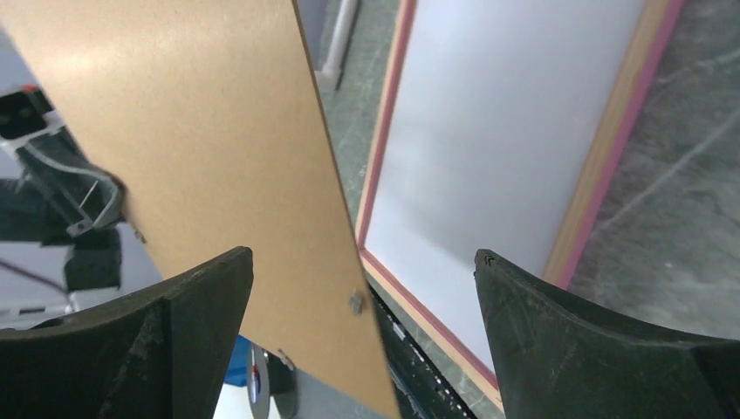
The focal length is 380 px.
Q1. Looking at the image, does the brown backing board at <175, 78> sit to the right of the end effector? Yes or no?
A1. No.

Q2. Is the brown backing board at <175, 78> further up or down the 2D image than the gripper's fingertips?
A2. Up.

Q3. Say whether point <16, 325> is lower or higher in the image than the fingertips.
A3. Lower.

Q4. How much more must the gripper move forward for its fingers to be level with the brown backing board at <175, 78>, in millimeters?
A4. Approximately 102 mm.

